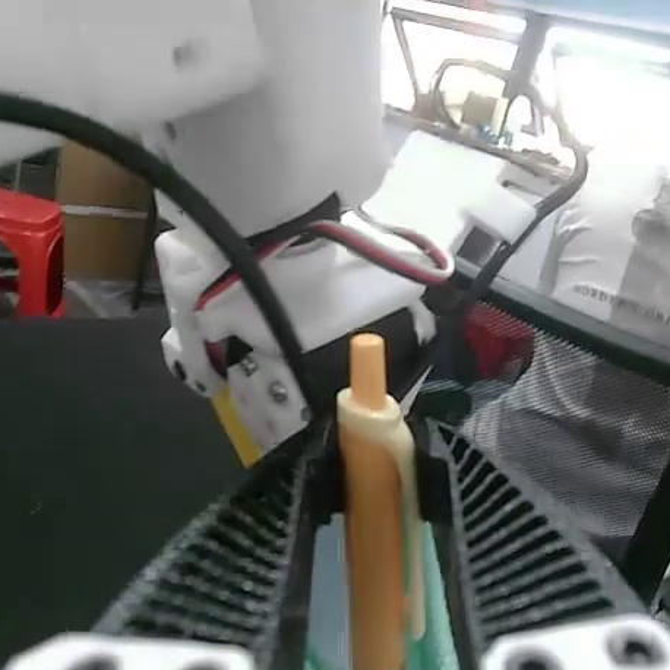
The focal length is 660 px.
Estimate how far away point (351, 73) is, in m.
0.137
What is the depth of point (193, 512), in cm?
42.9
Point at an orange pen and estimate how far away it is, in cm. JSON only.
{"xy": [372, 528], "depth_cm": 12.9}
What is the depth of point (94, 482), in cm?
42.6
